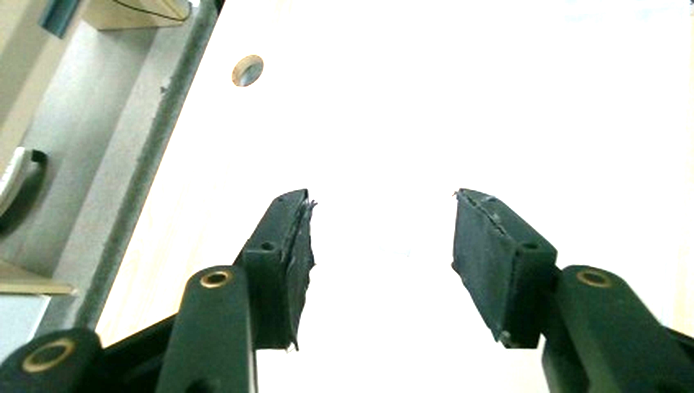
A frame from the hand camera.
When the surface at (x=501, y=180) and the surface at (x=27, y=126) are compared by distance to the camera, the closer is the surface at (x=501, y=180).
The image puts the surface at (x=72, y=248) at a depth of 130.8 cm.
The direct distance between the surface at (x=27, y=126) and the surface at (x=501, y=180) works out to 138.0 cm.
